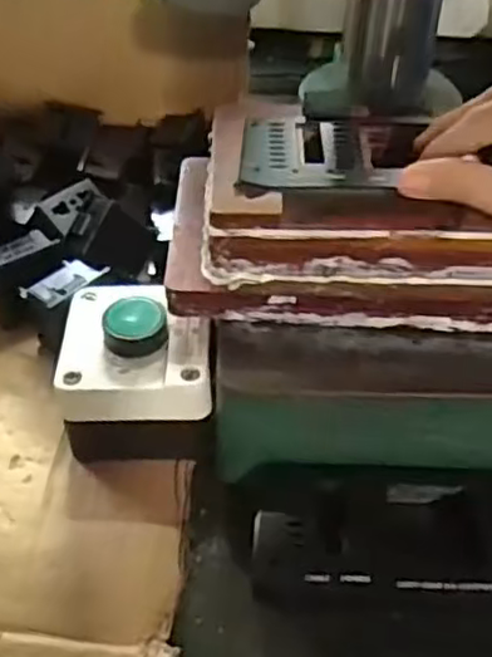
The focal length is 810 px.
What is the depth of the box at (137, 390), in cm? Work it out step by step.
Edges: (133, 285), (133, 460)
Actual size ≈ 8.2 cm
Apparent size = 460 − 285 = 175 px
Depth = focal length × actual size / apparent size = 810 × 8.2 / 175 = 38.0 cm
